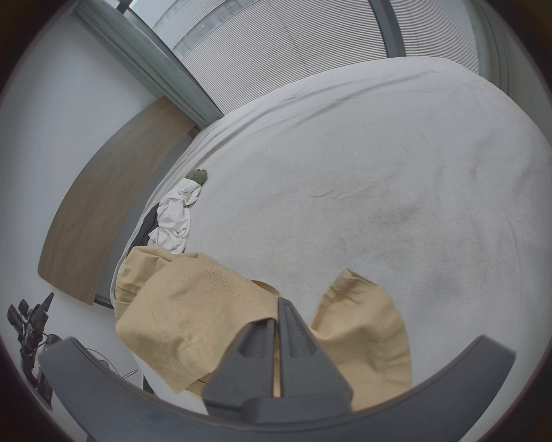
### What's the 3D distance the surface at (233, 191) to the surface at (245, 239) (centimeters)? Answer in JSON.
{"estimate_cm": 13.4}

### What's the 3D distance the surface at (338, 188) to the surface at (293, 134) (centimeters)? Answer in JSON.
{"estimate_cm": 20.7}

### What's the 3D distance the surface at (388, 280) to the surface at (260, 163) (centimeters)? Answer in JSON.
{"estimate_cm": 30.6}

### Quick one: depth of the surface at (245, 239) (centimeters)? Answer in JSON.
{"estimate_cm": 22.7}

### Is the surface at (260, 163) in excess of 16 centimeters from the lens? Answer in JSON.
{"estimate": true}

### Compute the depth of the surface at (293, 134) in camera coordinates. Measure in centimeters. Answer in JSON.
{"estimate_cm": 31.5}

